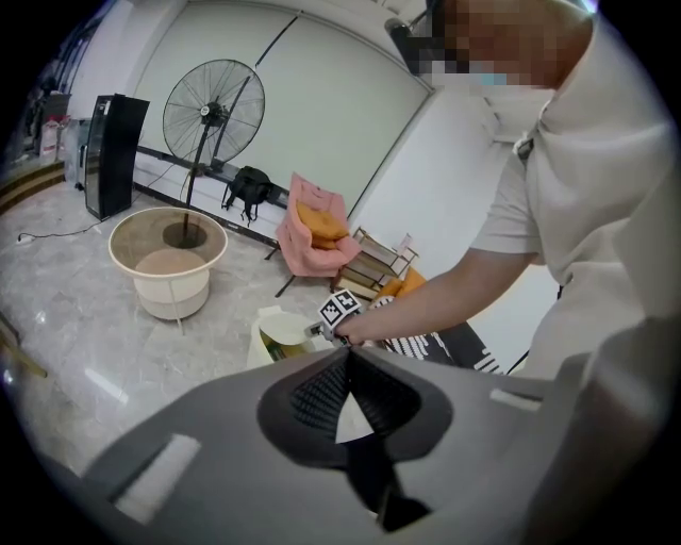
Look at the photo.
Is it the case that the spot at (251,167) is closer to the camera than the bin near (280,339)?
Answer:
nope
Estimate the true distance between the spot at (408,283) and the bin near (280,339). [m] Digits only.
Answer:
1.20
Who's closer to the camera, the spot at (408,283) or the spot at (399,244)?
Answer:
spot at (408,283)
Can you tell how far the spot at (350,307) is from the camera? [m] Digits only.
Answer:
0.41
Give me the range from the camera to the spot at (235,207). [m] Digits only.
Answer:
1.45
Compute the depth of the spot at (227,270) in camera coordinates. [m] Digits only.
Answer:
1.15
